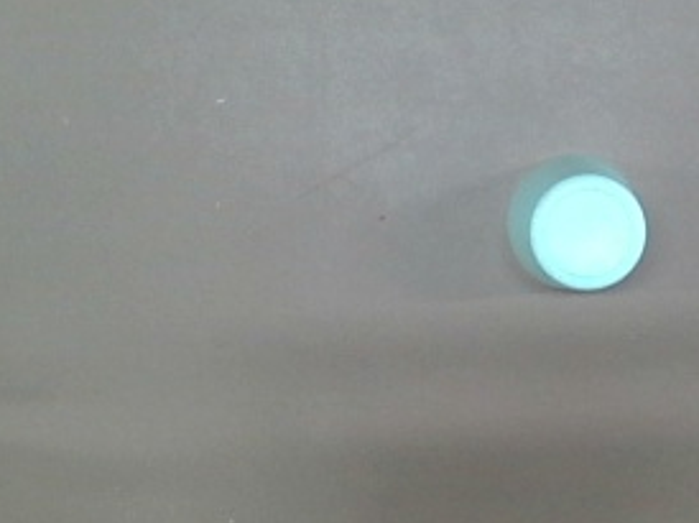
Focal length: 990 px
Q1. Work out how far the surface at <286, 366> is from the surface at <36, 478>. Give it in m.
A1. Approximately 0.160 metres.

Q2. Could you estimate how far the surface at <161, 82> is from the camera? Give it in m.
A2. Approximately 0.571 metres.

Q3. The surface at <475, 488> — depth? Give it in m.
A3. Approximately 0.569 metres.

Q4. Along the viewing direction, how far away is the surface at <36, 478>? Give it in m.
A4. Approximately 0.604 metres.

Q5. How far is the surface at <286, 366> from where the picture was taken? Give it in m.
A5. Approximately 0.577 metres.

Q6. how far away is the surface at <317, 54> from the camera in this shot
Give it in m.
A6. Approximately 0.557 metres.

